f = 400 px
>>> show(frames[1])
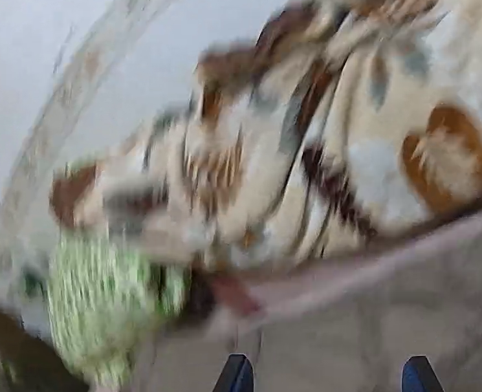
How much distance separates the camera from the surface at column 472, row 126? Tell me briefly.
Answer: It's roughly 360 mm from the lens.
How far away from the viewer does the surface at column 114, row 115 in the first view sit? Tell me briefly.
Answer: About 908 mm from the camera.
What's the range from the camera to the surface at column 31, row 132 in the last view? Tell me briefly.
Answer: Maybe 1010 mm.
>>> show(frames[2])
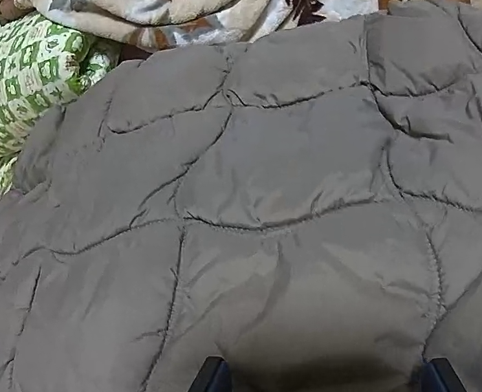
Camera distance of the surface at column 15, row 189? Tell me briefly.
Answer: It's about 381 mm away.
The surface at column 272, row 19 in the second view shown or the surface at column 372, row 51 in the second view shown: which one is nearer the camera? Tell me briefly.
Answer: Going with the surface at column 372, row 51 in the second view shown.
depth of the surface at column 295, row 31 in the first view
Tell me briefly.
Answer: 521 mm or so.
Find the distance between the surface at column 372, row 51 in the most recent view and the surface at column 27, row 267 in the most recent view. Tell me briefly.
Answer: Just about 239 mm.
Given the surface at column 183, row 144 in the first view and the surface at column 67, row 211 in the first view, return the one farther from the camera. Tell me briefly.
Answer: The surface at column 67, row 211 in the first view is more distant.
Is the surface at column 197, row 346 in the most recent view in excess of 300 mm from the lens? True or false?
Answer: false
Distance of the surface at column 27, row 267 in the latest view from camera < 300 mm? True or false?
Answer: true
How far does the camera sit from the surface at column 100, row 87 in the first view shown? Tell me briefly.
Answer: Its depth is about 877 mm.
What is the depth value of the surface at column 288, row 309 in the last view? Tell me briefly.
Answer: Close to 126 mm.
